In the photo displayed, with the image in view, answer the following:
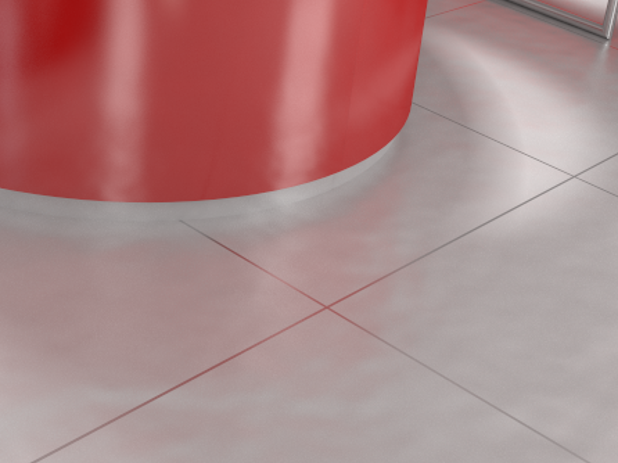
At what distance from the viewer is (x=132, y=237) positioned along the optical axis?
13.6ft

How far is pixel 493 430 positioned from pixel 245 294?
934 millimetres

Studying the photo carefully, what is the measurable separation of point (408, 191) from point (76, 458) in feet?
6.14

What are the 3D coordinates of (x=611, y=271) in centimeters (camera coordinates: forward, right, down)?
(428, 107, 14)

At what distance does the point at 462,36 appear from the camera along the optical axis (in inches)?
243

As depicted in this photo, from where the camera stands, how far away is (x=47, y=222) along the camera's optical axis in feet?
13.7

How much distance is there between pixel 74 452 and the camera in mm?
3220

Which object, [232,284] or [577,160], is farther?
[577,160]

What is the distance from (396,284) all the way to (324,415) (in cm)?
75

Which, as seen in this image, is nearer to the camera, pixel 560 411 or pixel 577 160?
pixel 560 411

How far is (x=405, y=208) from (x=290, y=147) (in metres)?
0.53

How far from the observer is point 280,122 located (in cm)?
421

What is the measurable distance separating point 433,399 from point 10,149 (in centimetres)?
161

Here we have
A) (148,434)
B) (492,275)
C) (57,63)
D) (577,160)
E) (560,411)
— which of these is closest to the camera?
(148,434)

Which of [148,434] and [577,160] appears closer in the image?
[148,434]

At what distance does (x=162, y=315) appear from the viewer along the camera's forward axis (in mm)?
3784

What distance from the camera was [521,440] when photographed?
3.43m

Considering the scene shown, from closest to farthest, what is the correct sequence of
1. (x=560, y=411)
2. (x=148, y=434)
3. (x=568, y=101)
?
(x=148, y=434) → (x=560, y=411) → (x=568, y=101)

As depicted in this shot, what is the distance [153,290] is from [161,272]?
11cm

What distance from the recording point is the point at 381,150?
4.86m

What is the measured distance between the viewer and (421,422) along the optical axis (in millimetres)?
3455

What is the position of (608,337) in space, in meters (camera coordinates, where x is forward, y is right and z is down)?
(3.91, 0.97, 0.34)

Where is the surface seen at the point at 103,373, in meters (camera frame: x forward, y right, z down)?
(3.51, -0.57, 0.39)
